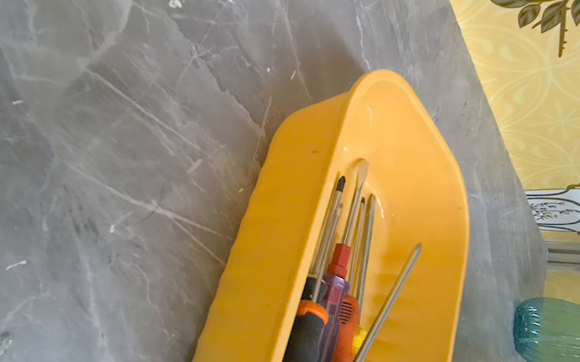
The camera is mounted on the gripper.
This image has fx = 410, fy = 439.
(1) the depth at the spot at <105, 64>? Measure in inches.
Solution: About 6.9 inches.
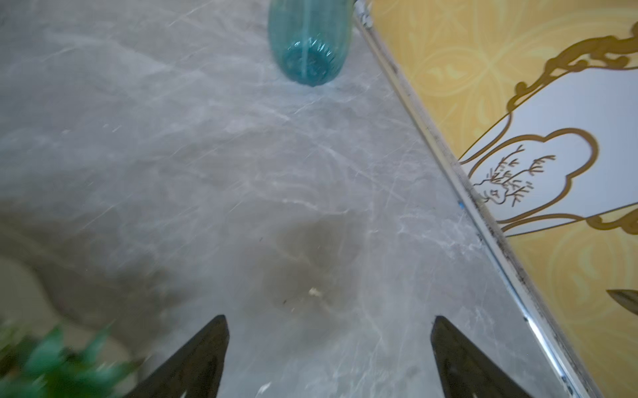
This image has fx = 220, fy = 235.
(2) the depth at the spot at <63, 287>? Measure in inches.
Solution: About 6.3 inches.
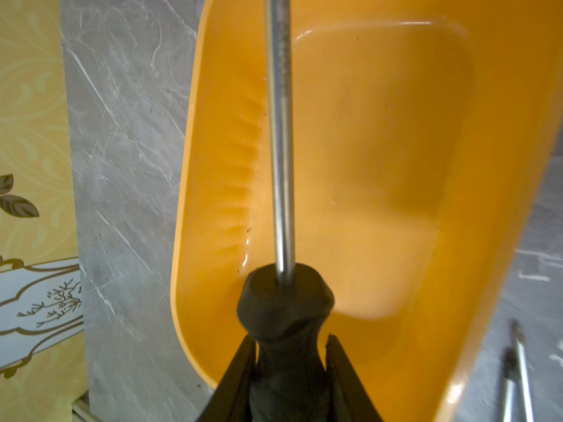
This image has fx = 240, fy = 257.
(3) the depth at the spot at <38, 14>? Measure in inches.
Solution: About 13.7 inches.
